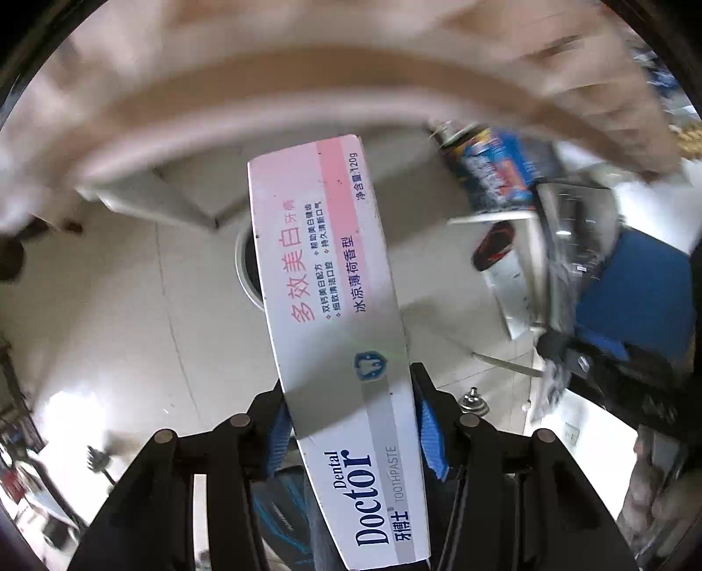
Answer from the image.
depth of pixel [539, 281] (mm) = 880
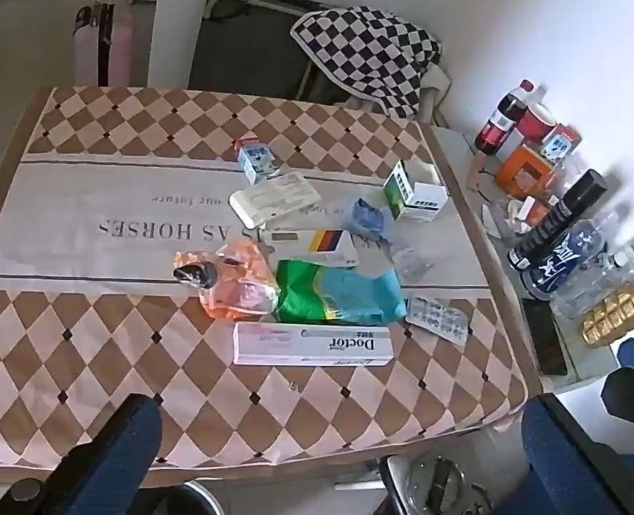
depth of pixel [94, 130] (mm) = 691
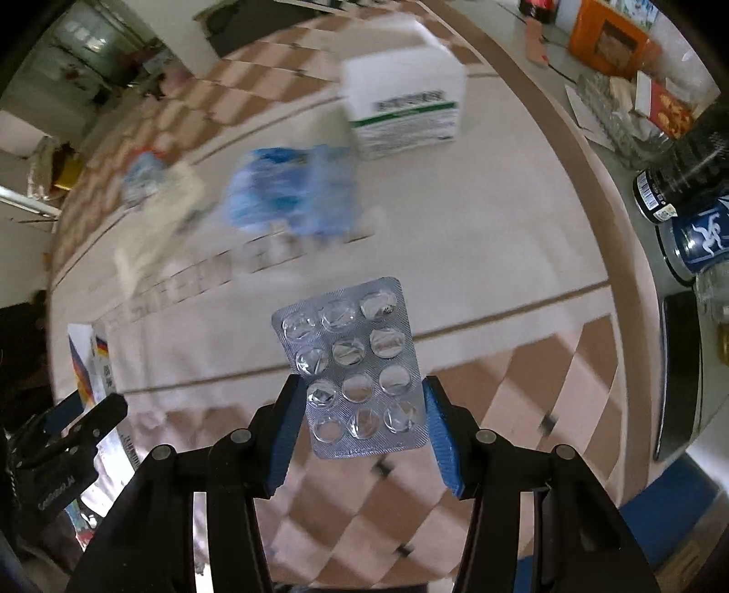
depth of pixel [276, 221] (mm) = 211
